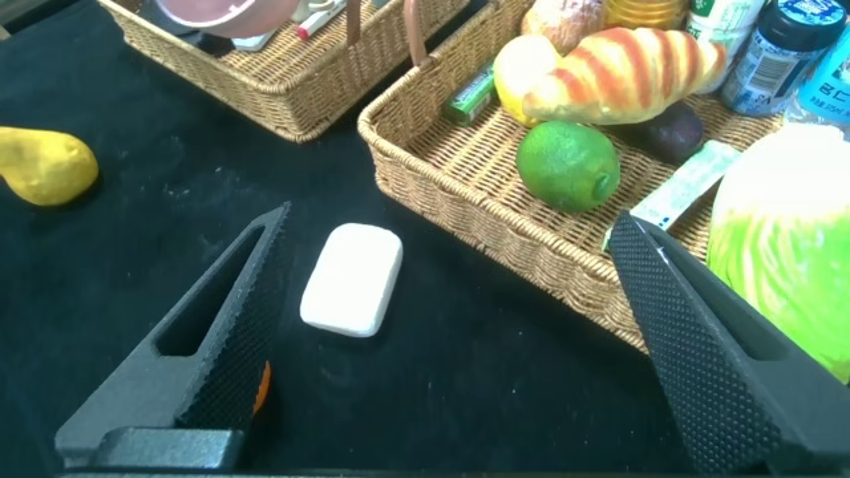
| the bar @ <353, 278> breadth (millimetres) | 63 |
